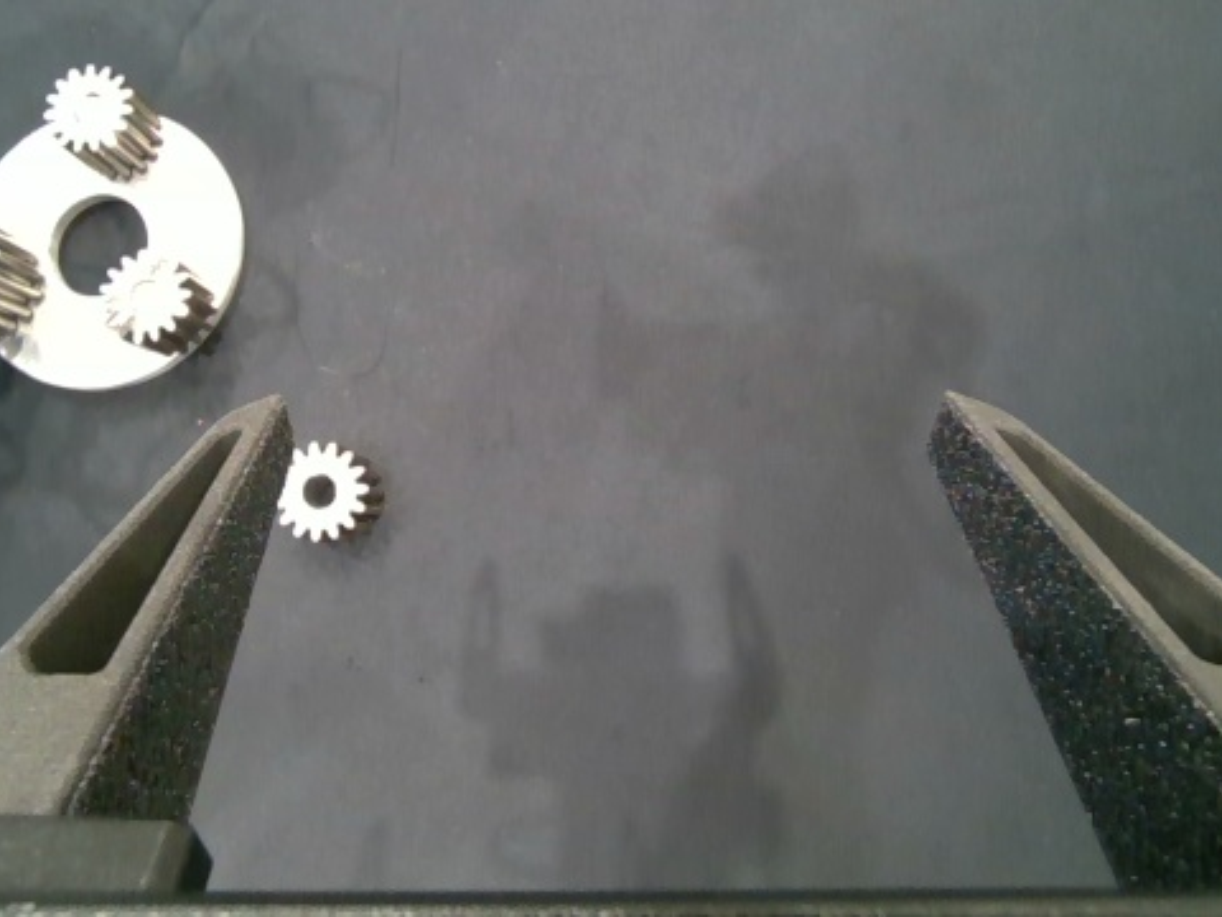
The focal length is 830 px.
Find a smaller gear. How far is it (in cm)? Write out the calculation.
Location: (329, 500)
Endpoints: (318, 541), (347, 452)
Apparent span = sqrt((347 - 318)^2 + (541 - 452)^2) = 94 px
Actual span ≈ 3.9 cm
Depth = focal length * actual span / apparent span = 830 * 3.9 / 94 = 34.4 cm
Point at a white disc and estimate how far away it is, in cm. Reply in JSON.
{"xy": [70, 352], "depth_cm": 38.6}
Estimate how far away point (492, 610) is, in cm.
35.9
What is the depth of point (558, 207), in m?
0.379
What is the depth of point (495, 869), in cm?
34.4
